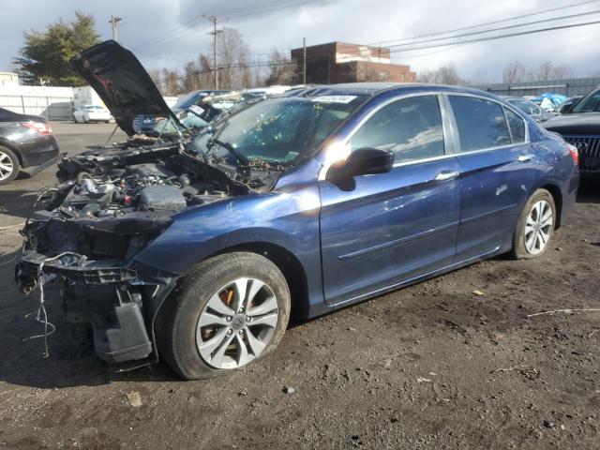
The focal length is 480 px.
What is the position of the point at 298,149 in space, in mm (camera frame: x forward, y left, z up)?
(3330, 10, 529)

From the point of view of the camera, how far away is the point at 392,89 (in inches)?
145

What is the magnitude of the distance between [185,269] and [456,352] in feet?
6.11

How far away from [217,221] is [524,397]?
1997 mm

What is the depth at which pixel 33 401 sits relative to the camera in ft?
8.75

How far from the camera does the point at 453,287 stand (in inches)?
165

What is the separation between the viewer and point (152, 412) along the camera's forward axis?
2578 millimetres

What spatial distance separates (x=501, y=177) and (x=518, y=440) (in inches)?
93.4

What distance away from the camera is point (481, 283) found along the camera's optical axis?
4277mm

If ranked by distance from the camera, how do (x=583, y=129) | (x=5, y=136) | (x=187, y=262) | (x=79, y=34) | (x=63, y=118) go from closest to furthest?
(x=187, y=262) → (x=583, y=129) → (x=5, y=136) → (x=63, y=118) → (x=79, y=34)

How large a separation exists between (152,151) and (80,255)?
6.16ft

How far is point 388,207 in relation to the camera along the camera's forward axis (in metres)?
3.32

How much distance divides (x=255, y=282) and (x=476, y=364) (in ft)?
4.92

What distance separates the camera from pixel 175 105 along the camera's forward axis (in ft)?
44.3

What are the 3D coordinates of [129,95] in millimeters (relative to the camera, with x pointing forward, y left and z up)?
(5352, 1916, 1462)

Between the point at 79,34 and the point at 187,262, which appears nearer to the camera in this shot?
the point at 187,262

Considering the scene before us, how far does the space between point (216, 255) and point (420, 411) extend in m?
1.43

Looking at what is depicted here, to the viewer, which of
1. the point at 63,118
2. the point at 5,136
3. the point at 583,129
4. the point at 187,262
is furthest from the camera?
the point at 63,118

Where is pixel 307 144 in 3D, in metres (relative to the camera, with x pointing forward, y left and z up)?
(3.32, -0.06, 0.56)

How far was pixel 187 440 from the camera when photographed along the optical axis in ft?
7.78

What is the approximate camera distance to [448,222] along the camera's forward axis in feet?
12.2

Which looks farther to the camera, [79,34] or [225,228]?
[79,34]

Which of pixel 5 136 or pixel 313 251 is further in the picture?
pixel 5 136
